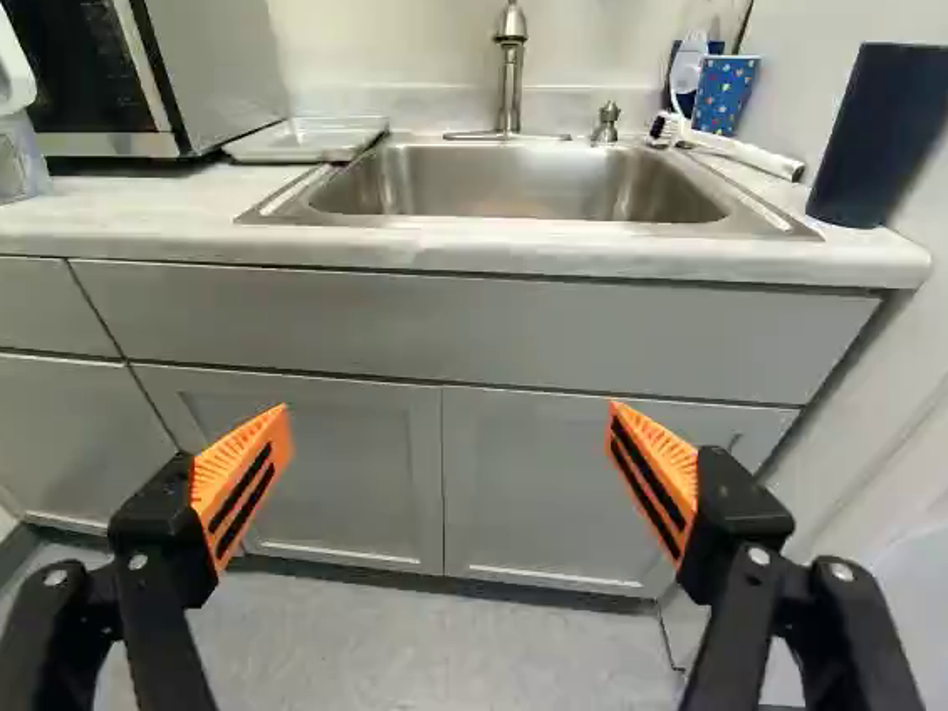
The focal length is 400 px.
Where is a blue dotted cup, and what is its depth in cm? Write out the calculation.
Position in the image: (729, 74)
Edges: (699, 87), (747, 97)
Span in pixels = √((747 − 699)² + (97 − 87)²) = 49 px
Actual span ≈ 7.9 cm
Distance from the camera = focal length × actual span ÷ span in pixels = 400 × 7.9 ÷ 49 = 64.5 cm
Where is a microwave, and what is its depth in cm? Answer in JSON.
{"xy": [136, 5], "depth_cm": 49.2}
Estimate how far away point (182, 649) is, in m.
0.085
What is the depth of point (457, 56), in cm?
83.7
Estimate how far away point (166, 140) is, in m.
0.574
